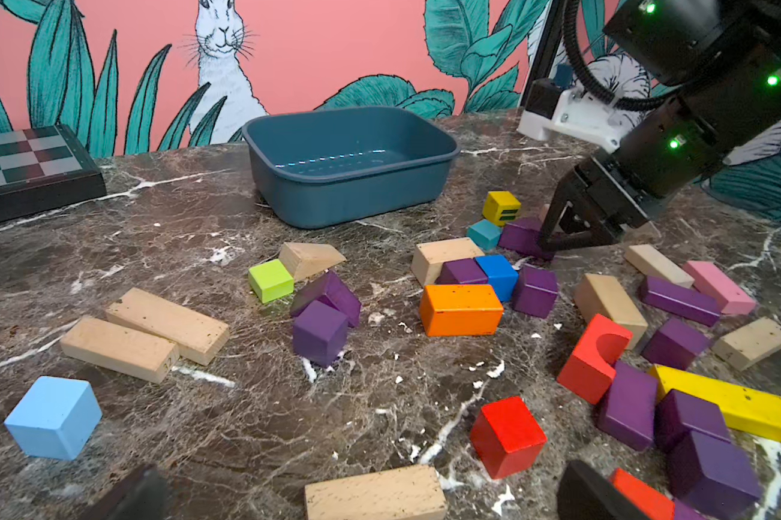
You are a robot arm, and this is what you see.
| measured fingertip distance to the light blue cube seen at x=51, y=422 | 20 cm |
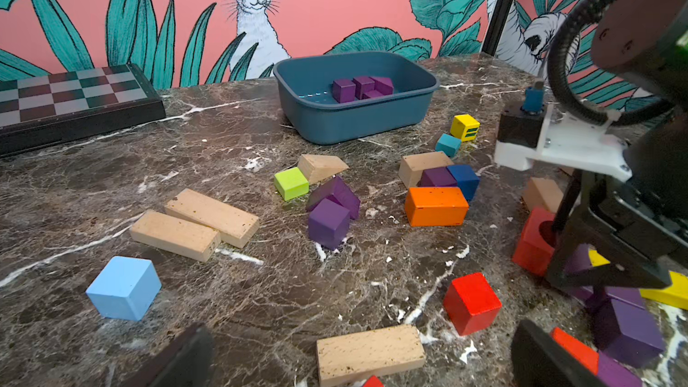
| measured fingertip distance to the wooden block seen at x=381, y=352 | 14 cm |
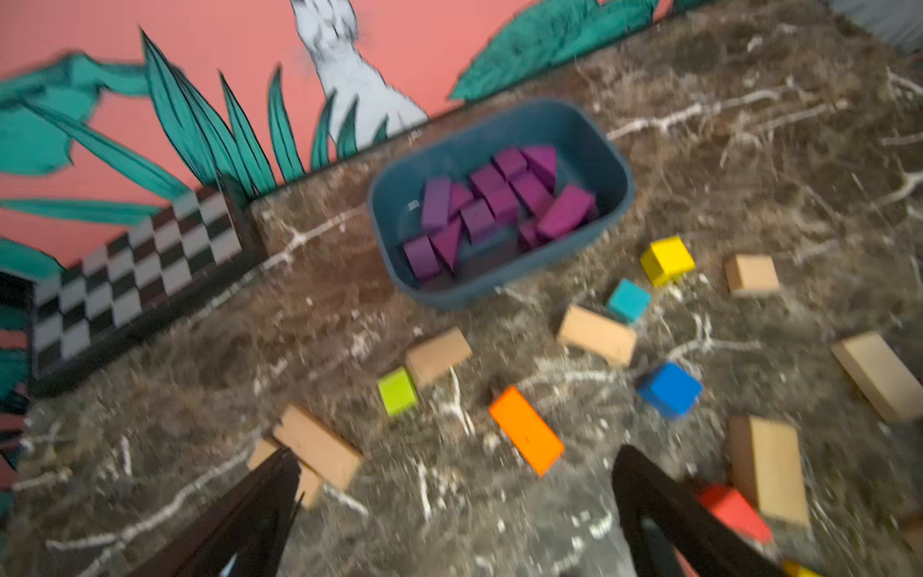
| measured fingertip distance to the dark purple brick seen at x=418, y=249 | 27 cm |
